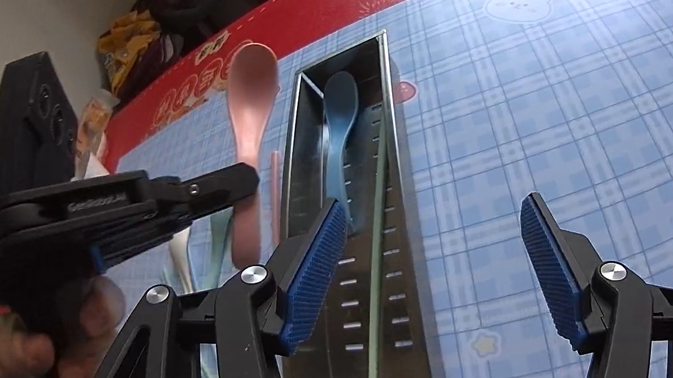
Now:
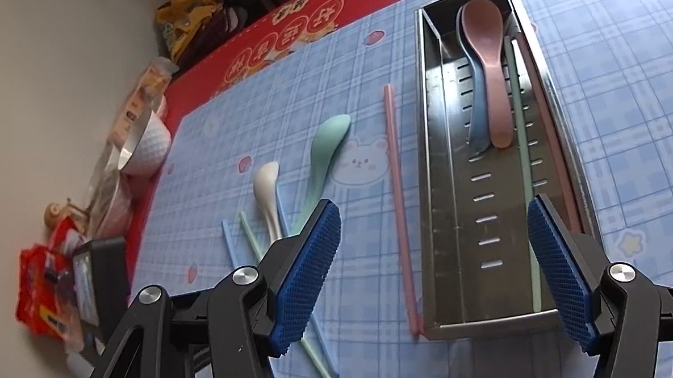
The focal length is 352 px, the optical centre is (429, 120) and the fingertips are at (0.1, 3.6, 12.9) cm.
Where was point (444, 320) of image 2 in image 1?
out of view
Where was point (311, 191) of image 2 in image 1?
[214, 255]
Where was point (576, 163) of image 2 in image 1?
[417, 259]
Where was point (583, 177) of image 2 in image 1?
[425, 275]
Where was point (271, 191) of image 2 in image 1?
[183, 251]
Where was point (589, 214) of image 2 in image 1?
[425, 315]
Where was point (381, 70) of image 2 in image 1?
[273, 131]
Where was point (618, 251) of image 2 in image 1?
[471, 350]
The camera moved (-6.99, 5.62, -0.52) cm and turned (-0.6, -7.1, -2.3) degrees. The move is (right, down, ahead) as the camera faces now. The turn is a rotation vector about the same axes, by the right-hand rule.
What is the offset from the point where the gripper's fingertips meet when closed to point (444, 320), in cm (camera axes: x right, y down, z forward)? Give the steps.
Same point in image 1: out of view, so can't triangulate
Estimated depth ≈ 16.9 cm
Right of the camera ≈ 0.8 cm
Down from the camera ≈ 10.9 cm
Offset = (right, down, depth) - fingertips = (0.8, 10.9, 16.9) - (0.1, 3.6, 12.9) = (0.7, 7.3, 4.0) cm
Between the fingers? no
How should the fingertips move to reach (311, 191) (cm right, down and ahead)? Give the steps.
Same point in image 1: (214, 255)
Lens distortion: too large to triangulate
Estimated depth ≈ 30.6 cm
Right of the camera ≈ -10.9 cm
Down from the camera ≈ 6.5 cm
Offset = (right, down, depth) - fingertips = (-10.9, 6.5, 30.6) - (0.1, 3.6, 12.9) = (-11.0, 2.9, 17.7) cm
Between the fingers? no
